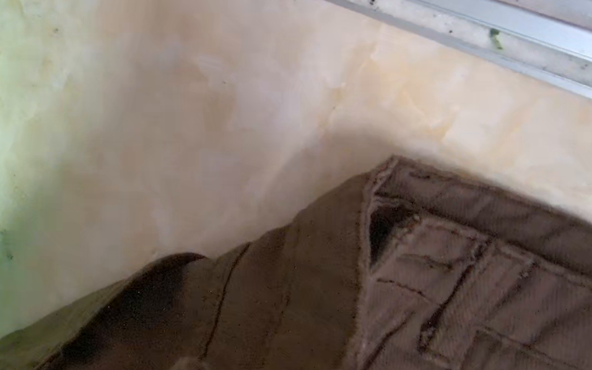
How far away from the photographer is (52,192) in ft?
0.756

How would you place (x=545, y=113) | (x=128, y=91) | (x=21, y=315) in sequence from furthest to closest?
(x=21, y=315), (x=128, y=91), (x=545, y=113)

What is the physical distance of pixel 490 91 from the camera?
0.639 feet

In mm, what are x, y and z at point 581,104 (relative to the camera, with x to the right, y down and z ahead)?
(102, -29, 191)

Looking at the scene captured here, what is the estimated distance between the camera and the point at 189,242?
0.717 feet

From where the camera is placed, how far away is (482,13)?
0.680 feet

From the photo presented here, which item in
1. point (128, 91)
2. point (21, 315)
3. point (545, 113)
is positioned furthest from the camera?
point (21, 315)

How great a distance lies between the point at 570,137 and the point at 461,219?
0.151 ft

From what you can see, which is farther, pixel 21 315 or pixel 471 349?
pixel 21 315

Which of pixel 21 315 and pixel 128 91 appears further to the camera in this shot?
pixel 21 315

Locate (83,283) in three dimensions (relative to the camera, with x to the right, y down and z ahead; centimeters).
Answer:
(-12.9, 5.7, 23.2)

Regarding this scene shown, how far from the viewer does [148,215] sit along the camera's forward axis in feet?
0.725

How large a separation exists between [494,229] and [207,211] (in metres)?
0.125

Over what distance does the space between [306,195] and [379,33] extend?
0.074 meters

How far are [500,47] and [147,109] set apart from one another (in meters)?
0.163

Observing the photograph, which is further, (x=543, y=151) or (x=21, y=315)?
(x=21, y=315)

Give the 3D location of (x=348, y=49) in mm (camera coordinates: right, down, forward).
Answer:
(21, -57, 200)

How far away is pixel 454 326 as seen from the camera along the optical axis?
0.203 m

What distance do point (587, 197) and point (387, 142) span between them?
71 mm

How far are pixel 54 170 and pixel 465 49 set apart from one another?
0.722ft

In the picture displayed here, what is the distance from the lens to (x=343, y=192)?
0.199 meters

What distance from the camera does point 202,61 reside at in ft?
0.688

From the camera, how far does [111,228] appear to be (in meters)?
0.225
